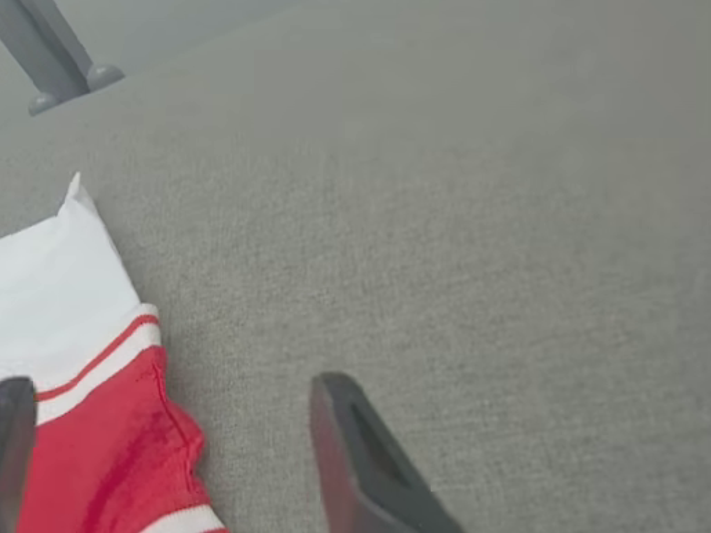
<question>What is the true 3D distance from pixel <605, 403> to pixel <511, 410>? Tell me briefly.</question>
<answer>As the crow flies, pixel <605, 403> to pixel <511, 410> is 0.02 m.</answer>
<question>Which sits further from the lens, pixel <522, 377> or pixel <554, 8>? Tell me briefly.</question>
<answer>When pixel <554, 8> and pixel <522, 377> are compared by camera distance, the farther is pixel <554, 8>.</answer>
<question>Pixel <275, 7> and pixel <511, 410>: which one is nearer to the camera? Tell me briefly.</question>
<answer>Depth-wise, of pixel <275, 7> and pixel <511, 410>, the nearer is pixel <511, 410>.</answer>
<question>Find the depth of pixel <373, 178>. Tell me briefly.</question>
<answer>The range from the camera to pixel <373, 178> is 0.26 m.</answer>
<question>Give the depth of pixel <661, 322> relative to the camera. Tell me briefly.</question>
<answer>Looking through the camera, pixel <661, 322> is about 0.21 m away.</answer>
<question>Checking: how far is pixel <605, 403> from my camera right now? Tell me briefly.</question>
<answer>Looking through the camera, pixel <605, 403> is about 0.19 m away.</answer>
